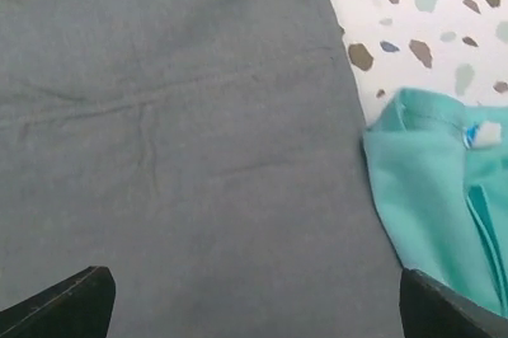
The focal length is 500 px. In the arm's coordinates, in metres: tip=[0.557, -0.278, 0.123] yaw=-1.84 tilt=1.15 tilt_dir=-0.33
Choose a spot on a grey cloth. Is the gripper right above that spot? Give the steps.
Grey cloth: at (128, 102)
Going straight down, the gripper lands at: (237, 306)
Offset right in the image ≈ -0.056 m
Offset up in the image ≈ 0.095 m
Image right, in the arm's axes = (cos(yaw), sin(yaw)) = (cos(-1.84), sin(-1.84)) = (-0.266, -0.964)
Image up, in the arm's axes = (-sin(yaw), cos(yaw)) = (0.964, -0.266)
Move = offset right × image right + offset up × image up = -0.056 × (-0.266, -0.964) + 0.095 × (0.964, -0.266) = (0.106, 0.029) m
Target = tip + move = (0.557, -0.278) + (0.106, 0.029) = (0.663, -0.249) m
Length of the move = √(0.106² + 0.029²) = 0.110 m
Lined up (within 0.02 m)? 0.110 ≥ 0.02, so no
